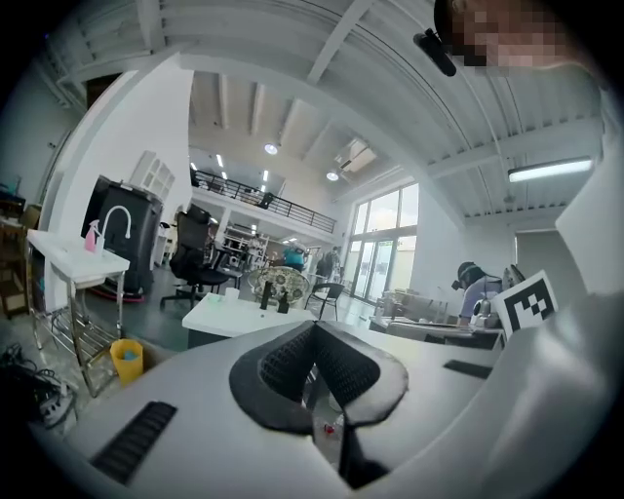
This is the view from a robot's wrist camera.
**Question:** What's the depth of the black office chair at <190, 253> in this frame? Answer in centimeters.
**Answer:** roughly 116.0 centimeters

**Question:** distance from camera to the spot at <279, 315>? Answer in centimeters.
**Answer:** roughly 81.8 centimeters

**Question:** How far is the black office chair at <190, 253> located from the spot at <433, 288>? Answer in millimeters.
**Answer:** roughly 4198 millimeters

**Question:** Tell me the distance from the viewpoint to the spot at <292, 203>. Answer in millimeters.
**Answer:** roughly 6126 millimeters

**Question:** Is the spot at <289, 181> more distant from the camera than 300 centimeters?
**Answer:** yes

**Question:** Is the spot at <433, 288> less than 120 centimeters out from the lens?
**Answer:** no

